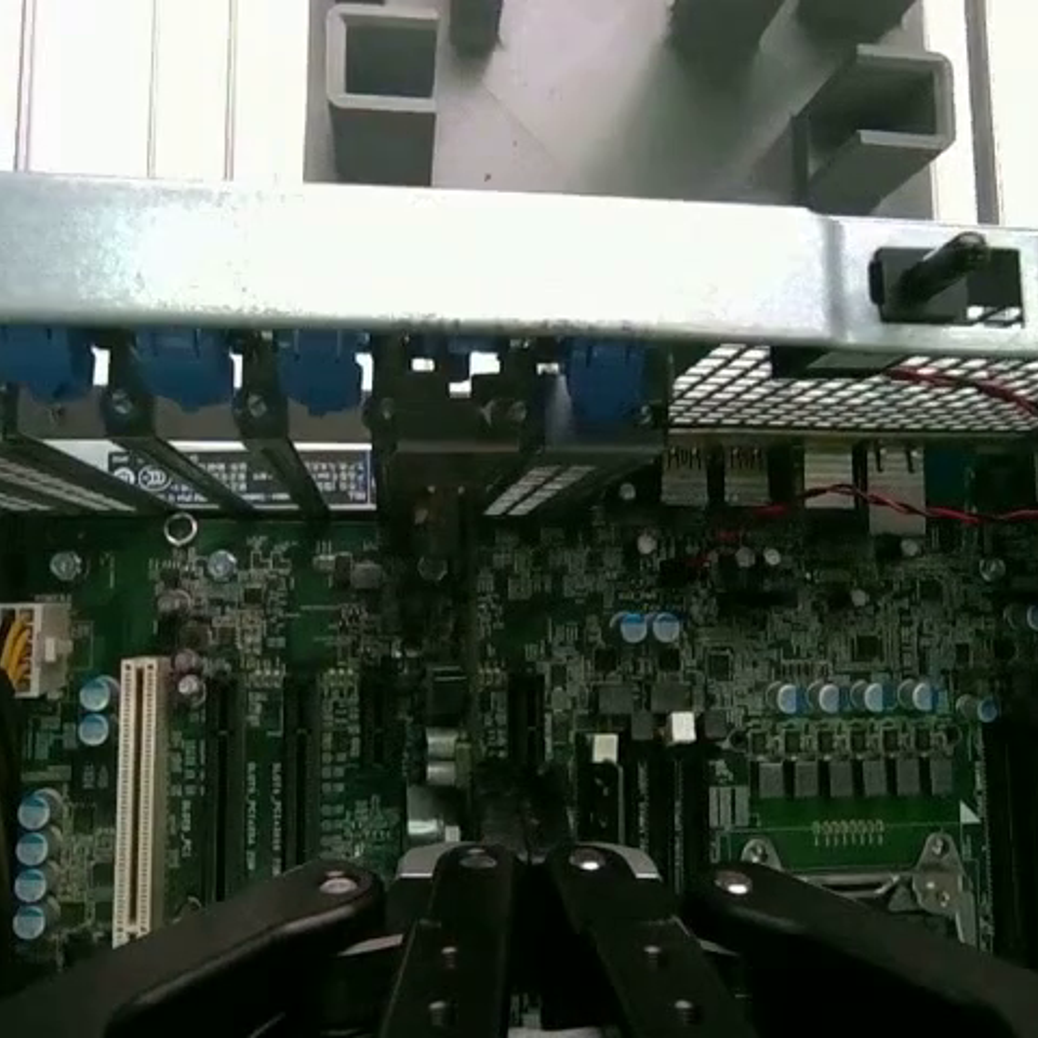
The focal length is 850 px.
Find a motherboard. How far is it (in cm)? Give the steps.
Location: (688, 686)
Endpoints: (23, 746), (996, 717)
Span in the image = sqrt((996 - 23)^2 + (746 - 717)^2) = 973 px
True span: about 27.3 cm
Depth = focal length * true span / span in the image = 850 * 27.3 / 973 = 23.8 cm
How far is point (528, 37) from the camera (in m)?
0.276
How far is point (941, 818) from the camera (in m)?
0.248
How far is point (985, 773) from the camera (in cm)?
25.1
